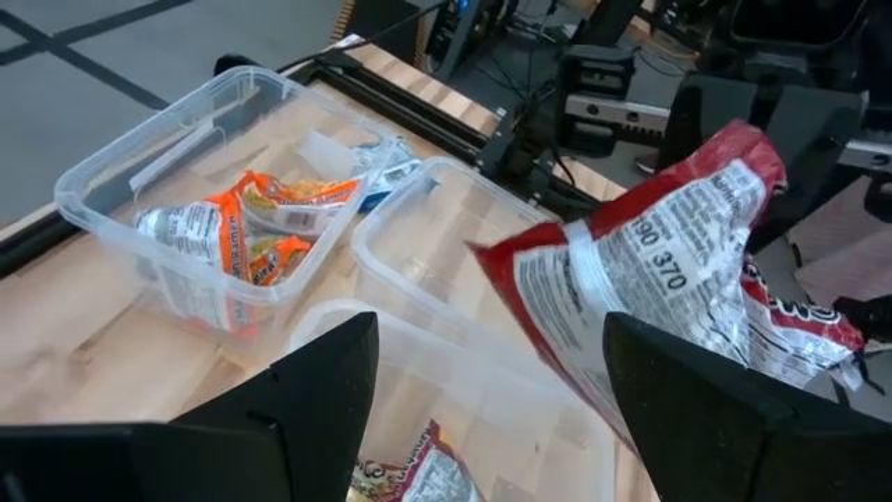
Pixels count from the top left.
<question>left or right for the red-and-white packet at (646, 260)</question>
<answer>Right, I think.</answer>
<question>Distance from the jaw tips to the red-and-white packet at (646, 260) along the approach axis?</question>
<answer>Roughly 1.3 inches.</answer>
